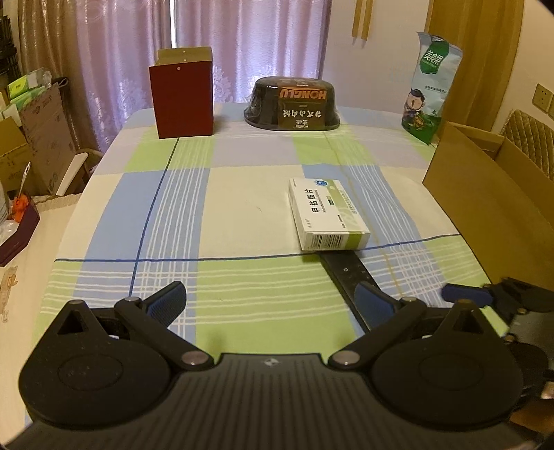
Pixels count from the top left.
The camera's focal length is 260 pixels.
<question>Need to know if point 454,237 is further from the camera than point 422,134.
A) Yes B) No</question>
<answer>B)</answer>
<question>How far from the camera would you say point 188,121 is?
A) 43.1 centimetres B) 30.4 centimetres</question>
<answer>A)</answer>
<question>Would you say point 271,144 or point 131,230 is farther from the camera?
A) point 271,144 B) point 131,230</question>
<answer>A)</answer>
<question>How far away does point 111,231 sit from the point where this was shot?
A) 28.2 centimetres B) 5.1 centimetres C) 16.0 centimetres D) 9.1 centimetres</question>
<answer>A)</answer>
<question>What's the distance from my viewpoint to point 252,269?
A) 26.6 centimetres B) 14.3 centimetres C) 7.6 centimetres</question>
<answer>A)</answer>
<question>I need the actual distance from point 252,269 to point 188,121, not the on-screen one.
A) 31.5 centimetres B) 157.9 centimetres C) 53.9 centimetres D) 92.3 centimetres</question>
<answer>A)</answer>
